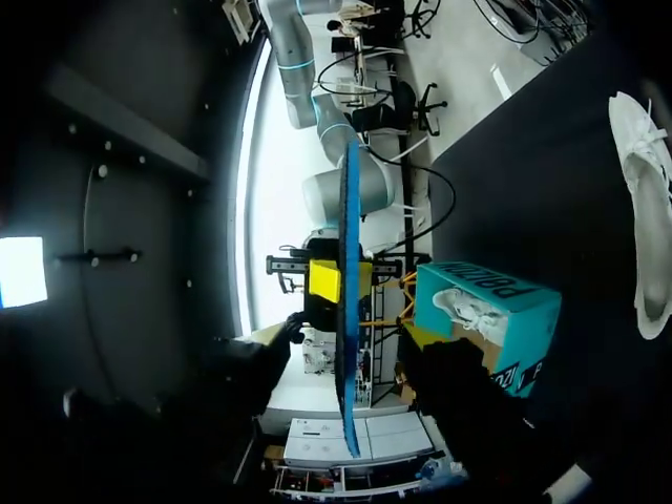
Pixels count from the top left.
**Identify whichever of the spot at (324, 285) and the spot at (499, 98) lies farther from the camera. Format: JSON**
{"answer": "spot at (499, 98)"}

**From where this photo was taken, how far away is the spot at (457, 85), in m? Round it. Format: JSON**
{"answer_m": 1.4}

**In this photo, does the spot at (175, 261) lie less than 6 metres from the point the shot was taken from? Format: JSON**
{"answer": true}

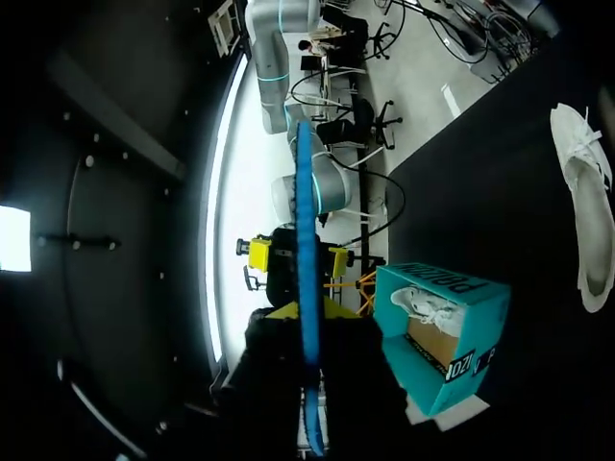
**Identify whichever of the spot at (409, 349) and the spot at (241, 58) lies farther from the camera. Format: JSON**
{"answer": "spot at (241, 58)"}

**From where this photo was taken, how far away is the spot at (350, 296), in m? Round it. Format: JSON**
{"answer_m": 3.0}

**In this photo, does the spot at (217, 157) lie less than 4 metres from the point the shot was taken from? Format: JSON**
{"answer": true}

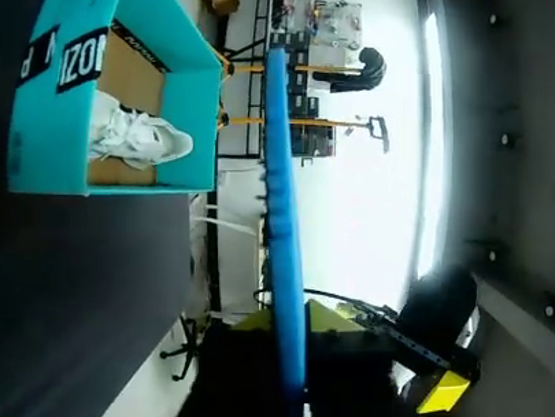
**Identify whichever of the spot at (304, 183) and the spot at (424, 327) lies farther from the camera. Format: JSON**
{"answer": "spot at (304, 183)"}

**From where this photo was taken, how far away is the spot at (155, 358), in m? Round it. Format: JSON**
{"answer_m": 1.9}

**In this photo, does the spot at (97, 276) lie less than 0.23 metres from the point the shot was taken from? Format: JSON**
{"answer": false}

